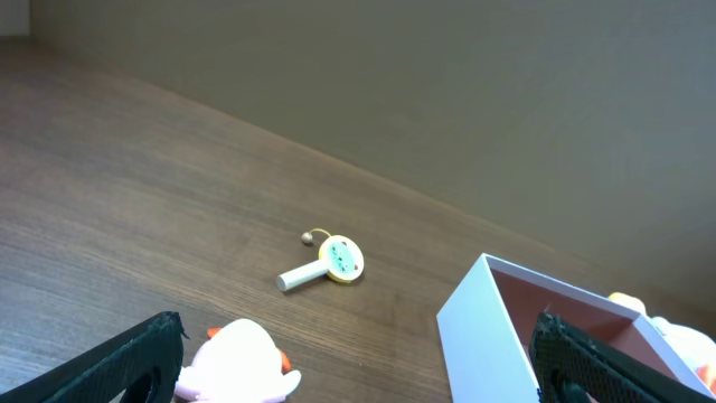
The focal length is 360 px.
If a depth cutoff kept only the closer of the pink toy near (235, 374) and the yellow disc rattle near (339, 263), would the pink toy near (235, 374) be kept? Answer: yes
If a fog effect that thickens with distance were added to this image, which of the yellow disc rattle near (339, 263) or the pink toy near (235, 374) would look more washed out? Answer: the yellow disc rattle
To tap the pink toy near (235, 374) on the edge nearest to the gripper, which edge should the gripper aim for, left or right as seen by the camera? Answer: right
If you index the photo as a matrix with rows counted from the top, does the yellow disc rattle near (339, 263) sit in a later row than the pink toy near (235, 374)? Answer: no
